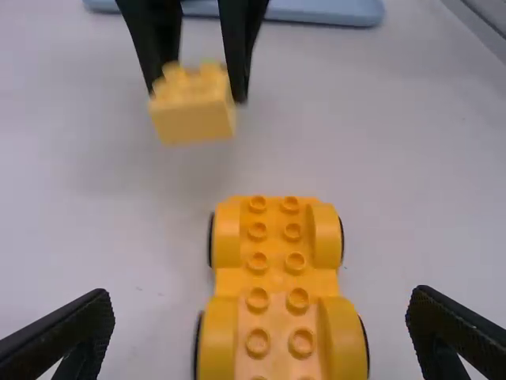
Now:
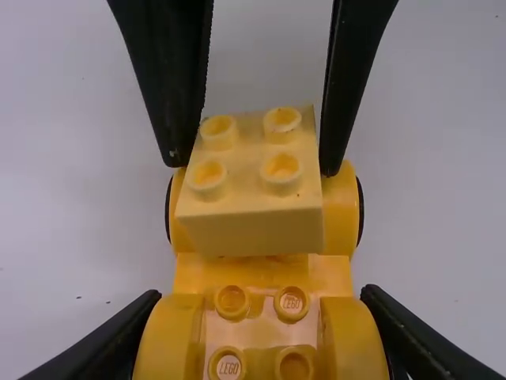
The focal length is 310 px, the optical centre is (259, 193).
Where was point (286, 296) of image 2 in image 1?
[294, 294]
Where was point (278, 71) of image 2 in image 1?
[298, 143]
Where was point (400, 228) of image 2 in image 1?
[381, 265]
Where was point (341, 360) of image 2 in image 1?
[330, 329]
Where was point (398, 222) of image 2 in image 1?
[380, 261]
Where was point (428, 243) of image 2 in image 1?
[401, 278]
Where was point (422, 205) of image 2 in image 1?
[399, 251]
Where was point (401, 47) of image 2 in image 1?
[392, 134]
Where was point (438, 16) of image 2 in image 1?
[422, 114]
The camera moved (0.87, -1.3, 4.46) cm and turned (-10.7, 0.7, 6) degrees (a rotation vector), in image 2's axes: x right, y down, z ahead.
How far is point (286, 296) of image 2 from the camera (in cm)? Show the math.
Same point in image 1: (294, 294)
Lens distortion: small
Without the rotation = (294, 294) rotated by (10.7, -0.7, -6) degrees = (296, 229)
Disparity in y = 229 - 296 = -67 px
Pixels from centre = 229 - 193 = 36 px
Depth = (focal length * move down - pixels from centre * move ahead) / disparity = (310 * (-1.3) - 36 * 4.46) / (-67) = (-403 - 160.56) / (-67) = -563.56 / (-67) = 8.4 cm
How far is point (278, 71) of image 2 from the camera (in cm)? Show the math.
Same point in image 1: (298, 143)
Lens distortion: small
Without the rotation = (298, 143) rotated by (10.7, -0.7, -6) degrees = (287, 77)
Disparity in x = 287 - 278 = 9 px, too small to triangulate
Depth by eye: about 16.8 cm
